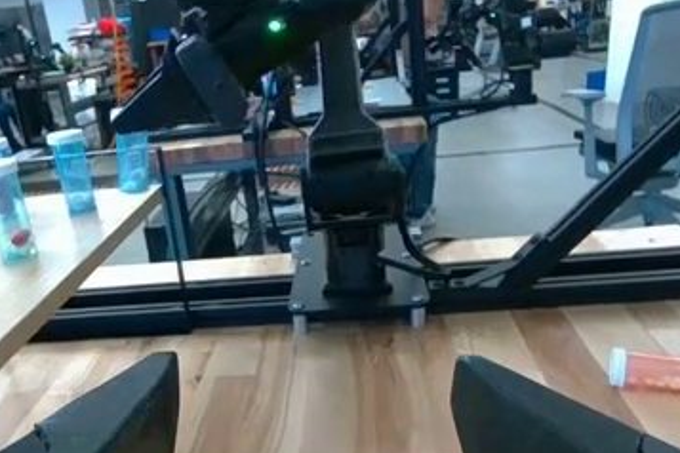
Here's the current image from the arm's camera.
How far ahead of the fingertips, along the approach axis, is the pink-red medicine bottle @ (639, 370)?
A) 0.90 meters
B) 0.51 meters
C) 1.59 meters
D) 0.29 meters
D
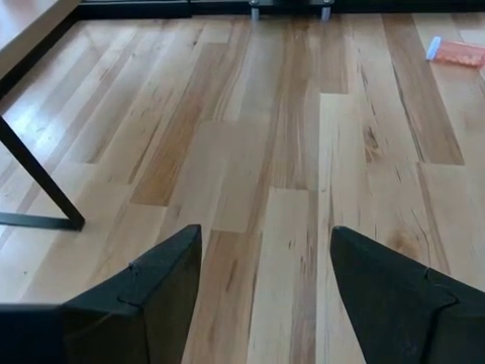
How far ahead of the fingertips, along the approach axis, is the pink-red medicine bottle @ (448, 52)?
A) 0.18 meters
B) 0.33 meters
B
